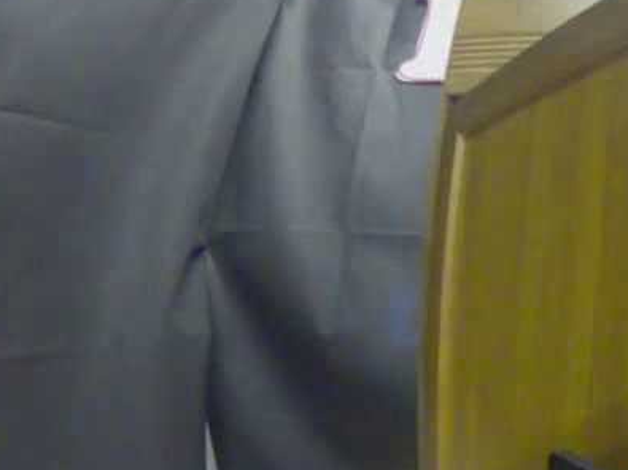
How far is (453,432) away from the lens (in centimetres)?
30.3

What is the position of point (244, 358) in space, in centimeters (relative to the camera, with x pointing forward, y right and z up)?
(97.9, -14.9, -25.7)

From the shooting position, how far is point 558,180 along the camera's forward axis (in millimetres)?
214

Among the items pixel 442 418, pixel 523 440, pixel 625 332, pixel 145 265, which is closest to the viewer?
pixel 625 332

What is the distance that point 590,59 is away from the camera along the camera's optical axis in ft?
0.652

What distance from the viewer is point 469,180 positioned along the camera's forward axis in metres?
0.323

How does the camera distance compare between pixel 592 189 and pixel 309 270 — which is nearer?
pixel 592 189

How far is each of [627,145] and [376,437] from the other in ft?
2.840

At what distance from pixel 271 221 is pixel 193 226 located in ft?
0.515

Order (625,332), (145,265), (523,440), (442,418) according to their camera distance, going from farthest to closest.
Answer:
(145,265), (442,418), (523,440), (625,332)

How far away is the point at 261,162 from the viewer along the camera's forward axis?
105.4 cm

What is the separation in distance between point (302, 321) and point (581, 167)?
0.815 m

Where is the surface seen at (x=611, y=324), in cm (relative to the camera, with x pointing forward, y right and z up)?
(16.2, 10.9, -3.7)

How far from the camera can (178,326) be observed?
0.939 meters

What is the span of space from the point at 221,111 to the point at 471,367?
910 mm

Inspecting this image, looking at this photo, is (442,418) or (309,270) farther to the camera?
(309,270)

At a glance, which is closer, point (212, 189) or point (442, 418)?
point (442, 418)

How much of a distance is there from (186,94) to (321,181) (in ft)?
1.174

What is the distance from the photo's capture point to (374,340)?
0.924 m

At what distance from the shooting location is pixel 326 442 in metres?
0.936

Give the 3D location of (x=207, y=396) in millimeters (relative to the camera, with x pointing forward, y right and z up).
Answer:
(1005, -244, -348)

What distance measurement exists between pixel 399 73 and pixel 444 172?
0.792m

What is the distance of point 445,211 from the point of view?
33.9cm
